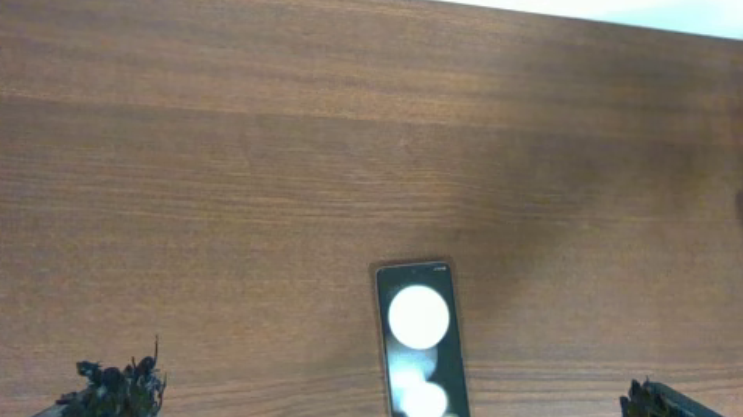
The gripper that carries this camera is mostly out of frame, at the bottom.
* **the phone located at (416,293) lateral side vs the fingertips:** Right
* **fingers to the phone located at (416,293) forward along the approach axis:** 31.8 cm
